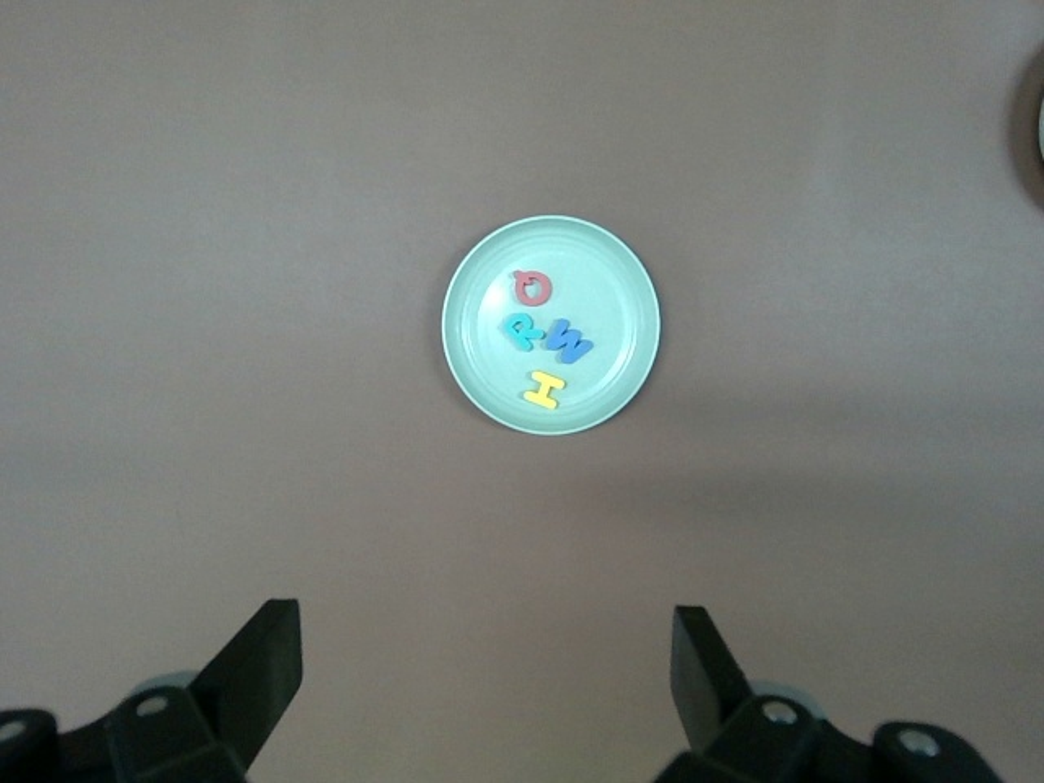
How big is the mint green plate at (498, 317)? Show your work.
Real size ~ 19.8 cm
Edges: (473, 402), (627, 248)
Size in pixels = sqrt((627 - 473)**2 + (402 - 248)**2) = 218 px
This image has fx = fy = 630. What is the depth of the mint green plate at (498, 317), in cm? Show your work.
Distance = focal length * real size / size in pixels = 630 * 19.8 / 218 = 57.2 cm
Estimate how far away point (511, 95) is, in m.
0.58
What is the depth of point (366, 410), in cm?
61.2
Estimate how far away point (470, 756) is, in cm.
65.5
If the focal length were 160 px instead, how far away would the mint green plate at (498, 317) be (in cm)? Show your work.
Distance = focal length * real size / size in pixels = 160 * 19.8 / 218 = 14.5 cm
